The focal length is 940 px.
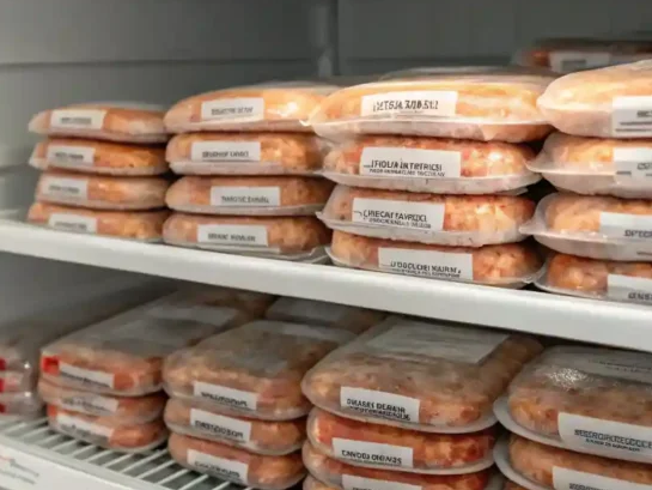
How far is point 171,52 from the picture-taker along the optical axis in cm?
149

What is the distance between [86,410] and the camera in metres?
1.17

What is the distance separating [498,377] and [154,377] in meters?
0.42

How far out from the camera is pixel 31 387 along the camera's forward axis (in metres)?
1.25

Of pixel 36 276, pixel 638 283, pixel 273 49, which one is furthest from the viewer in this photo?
pixel 273 49

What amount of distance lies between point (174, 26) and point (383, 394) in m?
0.80

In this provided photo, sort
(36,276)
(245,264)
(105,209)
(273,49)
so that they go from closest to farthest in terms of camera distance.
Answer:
(245,264) < (105,209) < (36,276) < (273,49)

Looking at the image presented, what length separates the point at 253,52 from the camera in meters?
1.63

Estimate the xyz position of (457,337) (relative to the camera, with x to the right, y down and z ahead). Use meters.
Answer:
(0.15, 0.11, 1.10)

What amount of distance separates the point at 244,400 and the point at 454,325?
287 millimetres

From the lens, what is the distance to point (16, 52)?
127 cm

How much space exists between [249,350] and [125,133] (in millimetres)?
303

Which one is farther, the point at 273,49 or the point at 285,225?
the point at 273,49

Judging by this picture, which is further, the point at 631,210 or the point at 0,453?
the point at 0,453

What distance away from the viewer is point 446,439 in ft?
3.06

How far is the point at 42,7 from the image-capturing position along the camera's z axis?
1298 millimetres

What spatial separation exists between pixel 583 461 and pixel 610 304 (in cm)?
16

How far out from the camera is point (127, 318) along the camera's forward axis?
1.33 metres

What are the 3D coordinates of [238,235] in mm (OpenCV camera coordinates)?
(-95, -10, 1011)

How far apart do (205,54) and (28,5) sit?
0.35 meters

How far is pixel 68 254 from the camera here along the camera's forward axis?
1.08 meters

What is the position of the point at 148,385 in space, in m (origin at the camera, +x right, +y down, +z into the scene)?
(-0.22, 0.17, 1.15)

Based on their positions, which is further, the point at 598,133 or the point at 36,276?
the point at 36,276
